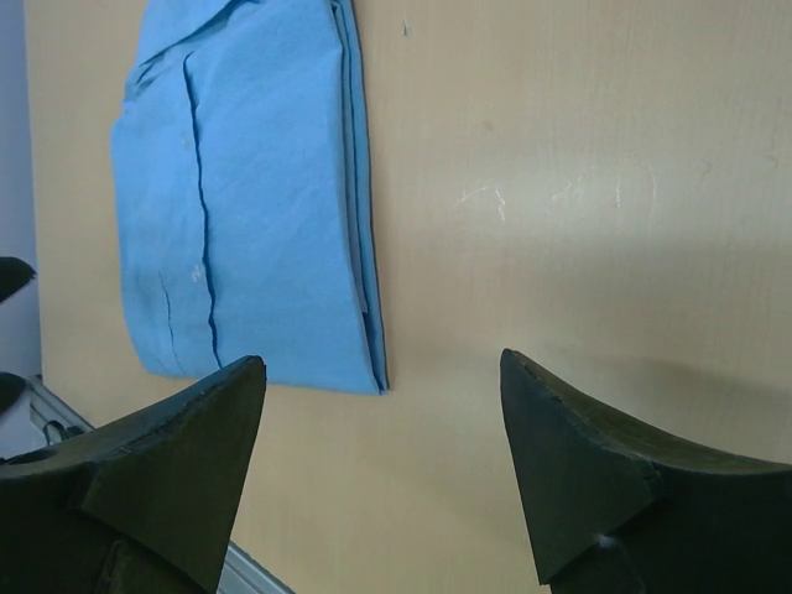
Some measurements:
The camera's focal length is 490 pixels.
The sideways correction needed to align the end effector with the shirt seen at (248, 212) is eight centimetres left.
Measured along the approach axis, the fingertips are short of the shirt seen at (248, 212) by fourteen centimetres.
